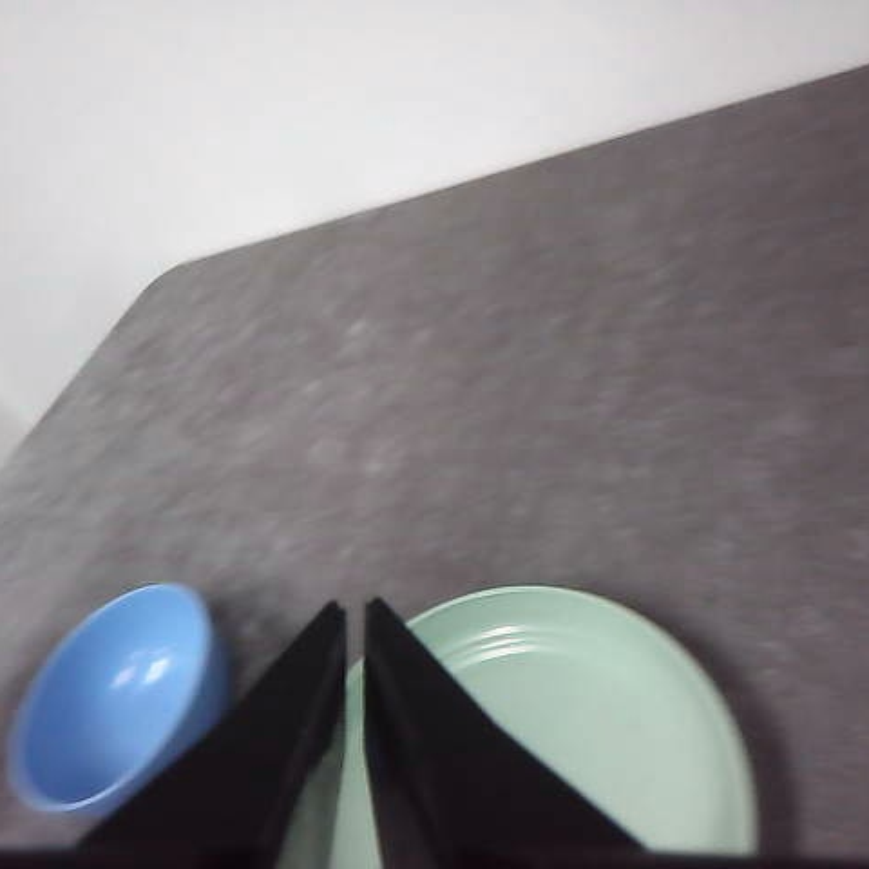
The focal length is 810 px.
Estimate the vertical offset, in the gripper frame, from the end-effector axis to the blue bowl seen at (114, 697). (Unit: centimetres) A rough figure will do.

27 down

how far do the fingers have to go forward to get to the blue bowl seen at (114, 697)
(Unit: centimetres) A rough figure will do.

32

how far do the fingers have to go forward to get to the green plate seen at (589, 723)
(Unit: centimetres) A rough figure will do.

18

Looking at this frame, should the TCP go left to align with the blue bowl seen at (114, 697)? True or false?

True

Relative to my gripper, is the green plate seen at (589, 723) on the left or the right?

right

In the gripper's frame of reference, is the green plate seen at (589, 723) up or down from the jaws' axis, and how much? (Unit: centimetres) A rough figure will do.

17 down

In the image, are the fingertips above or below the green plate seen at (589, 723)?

Above

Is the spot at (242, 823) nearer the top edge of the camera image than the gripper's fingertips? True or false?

False

